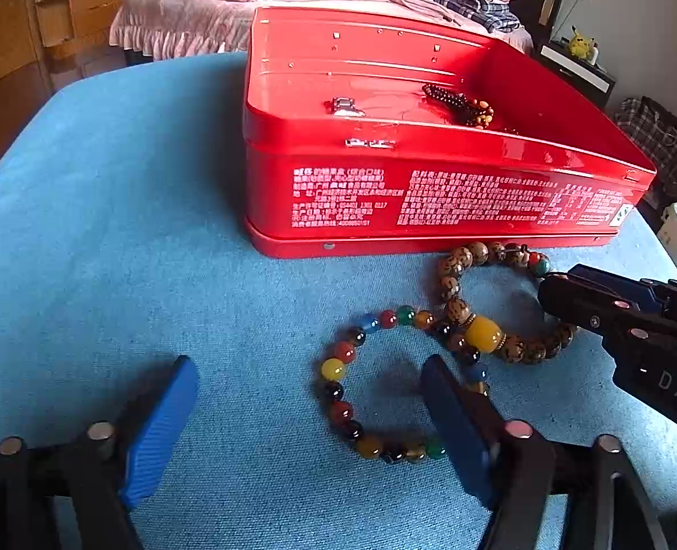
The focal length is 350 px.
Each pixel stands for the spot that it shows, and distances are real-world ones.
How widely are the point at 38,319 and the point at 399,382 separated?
0.157 metres

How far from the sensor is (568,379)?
13.1cm

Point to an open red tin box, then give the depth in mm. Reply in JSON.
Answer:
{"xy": [423, 198], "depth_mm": 135}

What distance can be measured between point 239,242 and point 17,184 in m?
0.185

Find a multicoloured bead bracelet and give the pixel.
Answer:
(344, 379)

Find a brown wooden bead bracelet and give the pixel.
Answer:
(474,328)

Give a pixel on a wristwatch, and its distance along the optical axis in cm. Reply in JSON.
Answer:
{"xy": [344, 107], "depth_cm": 23.4}

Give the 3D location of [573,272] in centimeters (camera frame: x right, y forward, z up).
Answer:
(11.2, 13.9, 0.0)

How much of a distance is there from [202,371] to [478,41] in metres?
0.370

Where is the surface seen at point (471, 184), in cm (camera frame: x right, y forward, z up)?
(5.5, 13.3, 3.6)

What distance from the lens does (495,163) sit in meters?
0.125

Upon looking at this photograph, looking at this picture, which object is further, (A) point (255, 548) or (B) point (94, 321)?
(B) point (94, 321)

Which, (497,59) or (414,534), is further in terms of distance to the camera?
(497,59)

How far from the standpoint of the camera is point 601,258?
0.614 feet

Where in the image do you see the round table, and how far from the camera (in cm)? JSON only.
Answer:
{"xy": [81, 249], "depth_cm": 13.9}

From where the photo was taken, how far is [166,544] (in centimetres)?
7.6

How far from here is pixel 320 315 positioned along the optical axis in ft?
0.451

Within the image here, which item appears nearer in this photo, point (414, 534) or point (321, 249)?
point (414, 534)

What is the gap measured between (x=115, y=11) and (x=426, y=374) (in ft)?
11.328

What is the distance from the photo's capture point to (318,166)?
0.380 ft

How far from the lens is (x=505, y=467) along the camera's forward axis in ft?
0.218

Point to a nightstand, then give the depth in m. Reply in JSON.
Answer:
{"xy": [577, 73], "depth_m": 1.379}

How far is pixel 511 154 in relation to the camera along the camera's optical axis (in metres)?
0.122
